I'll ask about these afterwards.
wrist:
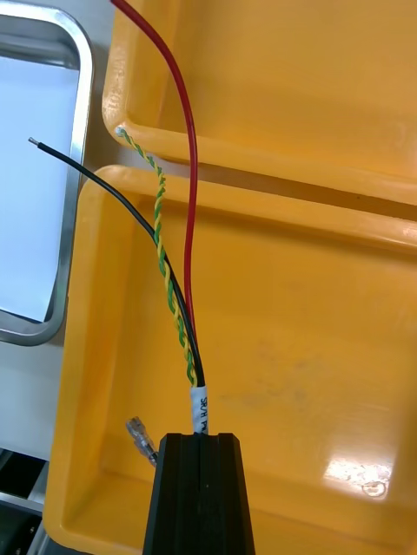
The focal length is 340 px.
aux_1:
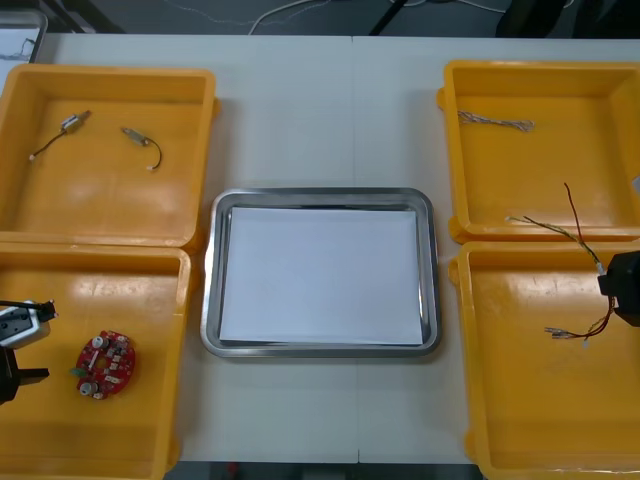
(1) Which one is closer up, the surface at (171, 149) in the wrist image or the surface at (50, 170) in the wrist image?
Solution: the surface at (171, 149) in the wrist image
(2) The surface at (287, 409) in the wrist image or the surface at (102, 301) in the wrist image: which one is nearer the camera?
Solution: the surface at (102, 301) in the wrist image
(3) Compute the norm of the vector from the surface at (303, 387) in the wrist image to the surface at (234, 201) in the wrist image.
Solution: 179 mm
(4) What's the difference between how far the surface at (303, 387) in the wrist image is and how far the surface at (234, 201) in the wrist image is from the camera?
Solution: 84 mm
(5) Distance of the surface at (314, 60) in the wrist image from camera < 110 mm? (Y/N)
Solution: N
